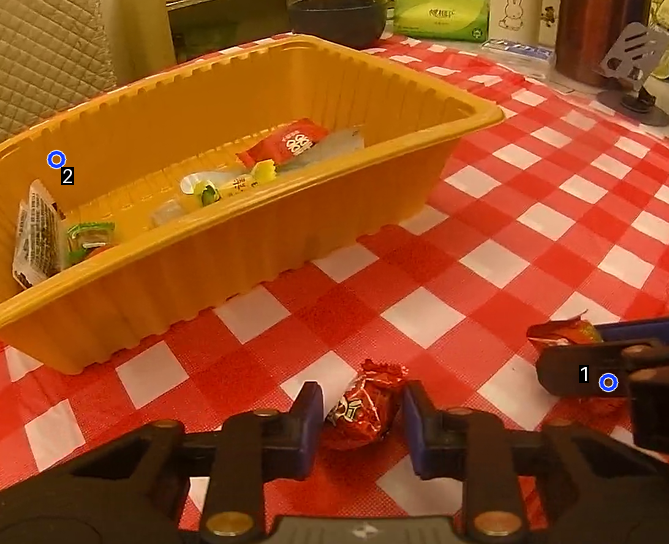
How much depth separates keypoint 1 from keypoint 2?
149 millimetres
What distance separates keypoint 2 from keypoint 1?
345 millimetres
